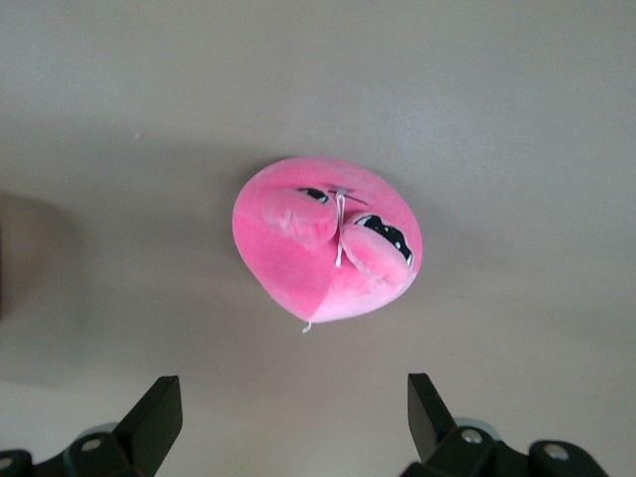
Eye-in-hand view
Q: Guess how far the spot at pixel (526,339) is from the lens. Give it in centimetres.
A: About 46.7 cm from the camera.
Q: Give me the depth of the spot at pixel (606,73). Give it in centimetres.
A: The depth is 39.1 cm.
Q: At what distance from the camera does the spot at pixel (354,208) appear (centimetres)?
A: The camera is 28.8 cm from the spot at pixel (354,208).
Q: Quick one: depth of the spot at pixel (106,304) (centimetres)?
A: Roughly 47.9 cm.
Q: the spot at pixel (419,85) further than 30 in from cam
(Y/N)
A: N
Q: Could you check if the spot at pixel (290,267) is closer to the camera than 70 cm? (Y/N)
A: Y
